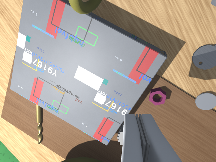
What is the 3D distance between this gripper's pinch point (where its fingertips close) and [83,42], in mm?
107

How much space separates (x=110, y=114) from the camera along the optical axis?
204mm

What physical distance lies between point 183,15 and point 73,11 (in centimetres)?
11.8

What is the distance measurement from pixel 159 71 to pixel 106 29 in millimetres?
86

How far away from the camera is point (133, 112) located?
225 millimetres

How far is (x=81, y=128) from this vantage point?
22.7 cm

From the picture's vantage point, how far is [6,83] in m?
0.276

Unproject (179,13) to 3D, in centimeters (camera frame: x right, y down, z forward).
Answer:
(7.7, -7.2, 16.5)

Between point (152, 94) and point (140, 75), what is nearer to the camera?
point (140, 75)

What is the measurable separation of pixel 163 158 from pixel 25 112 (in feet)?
0.905

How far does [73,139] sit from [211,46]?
25.5cm

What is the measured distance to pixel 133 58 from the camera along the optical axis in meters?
0.167

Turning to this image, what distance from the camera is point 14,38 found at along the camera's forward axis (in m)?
0.235

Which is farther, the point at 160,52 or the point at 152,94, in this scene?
the point at 152,94

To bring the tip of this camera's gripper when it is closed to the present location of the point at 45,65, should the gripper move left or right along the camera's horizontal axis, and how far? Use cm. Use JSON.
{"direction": "left", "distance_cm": 10.7}

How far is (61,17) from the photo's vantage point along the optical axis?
171mm

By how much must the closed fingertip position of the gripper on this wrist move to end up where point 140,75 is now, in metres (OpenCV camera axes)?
(0.011, -0.043, 0.041)

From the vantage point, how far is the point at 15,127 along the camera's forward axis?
12.52 inches

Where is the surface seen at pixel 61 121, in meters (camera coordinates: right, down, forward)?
(-0.082, 0.072, 0.272)

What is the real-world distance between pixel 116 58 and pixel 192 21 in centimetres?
9.0

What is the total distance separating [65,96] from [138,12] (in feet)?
0.466

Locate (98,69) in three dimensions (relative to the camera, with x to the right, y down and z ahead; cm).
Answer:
(-1.1, -1.3, 18.3)

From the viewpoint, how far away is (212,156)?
21.7cm
